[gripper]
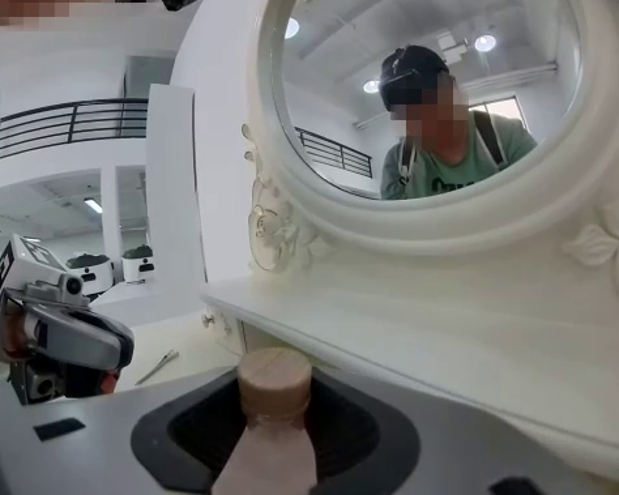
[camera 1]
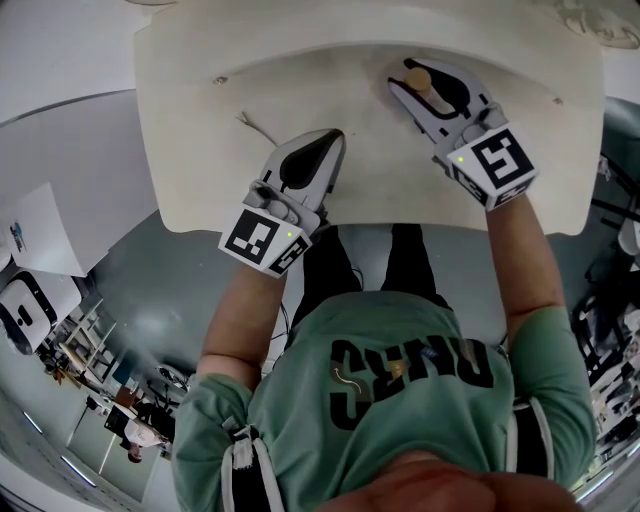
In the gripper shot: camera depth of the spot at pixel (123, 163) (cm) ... 207.3
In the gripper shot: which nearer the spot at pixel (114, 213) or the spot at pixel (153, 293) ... spot at pixel (153, 293)
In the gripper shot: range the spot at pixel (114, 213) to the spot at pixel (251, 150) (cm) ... 302.8
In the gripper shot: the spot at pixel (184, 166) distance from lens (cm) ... 87.4
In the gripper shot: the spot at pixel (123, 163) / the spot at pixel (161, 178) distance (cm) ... 253.5
